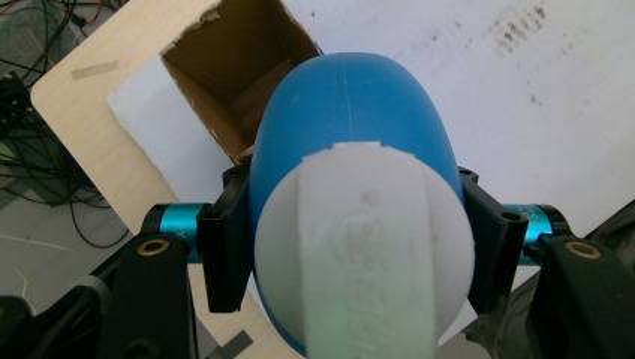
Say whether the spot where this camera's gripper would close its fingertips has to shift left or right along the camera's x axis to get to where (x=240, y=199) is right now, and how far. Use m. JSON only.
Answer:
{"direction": "left", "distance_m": 0.031}

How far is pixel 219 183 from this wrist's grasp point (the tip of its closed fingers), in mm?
308

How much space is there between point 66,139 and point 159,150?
132mm

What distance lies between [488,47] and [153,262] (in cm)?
43.5

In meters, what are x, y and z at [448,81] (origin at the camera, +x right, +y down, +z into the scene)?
(0.158, -0.116, 0.386)

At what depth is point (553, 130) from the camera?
37.9 cm

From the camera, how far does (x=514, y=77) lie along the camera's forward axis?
15.03 inches

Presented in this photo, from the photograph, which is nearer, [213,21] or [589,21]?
[213,21]

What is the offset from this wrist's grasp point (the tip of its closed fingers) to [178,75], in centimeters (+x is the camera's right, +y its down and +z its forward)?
(-12.1, -9.0, 14.7)

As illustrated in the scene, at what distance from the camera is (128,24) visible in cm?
41.2

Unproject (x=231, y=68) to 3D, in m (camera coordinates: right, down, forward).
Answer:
(-0.086, -0.112, 0.327)

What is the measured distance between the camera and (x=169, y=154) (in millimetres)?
396

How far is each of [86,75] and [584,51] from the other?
2.013 ft

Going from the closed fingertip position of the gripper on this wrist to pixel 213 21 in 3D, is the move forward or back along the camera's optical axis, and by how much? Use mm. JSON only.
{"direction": "forward", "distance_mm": 141}

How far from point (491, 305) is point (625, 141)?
0.437 m

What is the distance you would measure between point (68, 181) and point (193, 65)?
1075 millimetres

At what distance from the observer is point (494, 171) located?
38.2 cm

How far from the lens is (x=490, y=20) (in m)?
0.384

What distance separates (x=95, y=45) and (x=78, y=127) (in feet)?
0.356

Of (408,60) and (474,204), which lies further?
(408,60)

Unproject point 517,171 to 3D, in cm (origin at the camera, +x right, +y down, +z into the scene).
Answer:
(23.8, -0.9, 38.1)

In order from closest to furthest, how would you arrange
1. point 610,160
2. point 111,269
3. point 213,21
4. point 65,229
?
point 111,269, point 213,21, point 610,160, point 65,229

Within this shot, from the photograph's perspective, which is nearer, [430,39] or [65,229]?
[430,39]

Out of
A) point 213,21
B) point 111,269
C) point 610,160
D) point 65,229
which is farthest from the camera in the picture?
point 65,229

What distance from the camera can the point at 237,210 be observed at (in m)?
0.083

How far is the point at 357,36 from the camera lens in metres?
0.393

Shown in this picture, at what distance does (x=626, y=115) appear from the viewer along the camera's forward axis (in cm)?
37.5
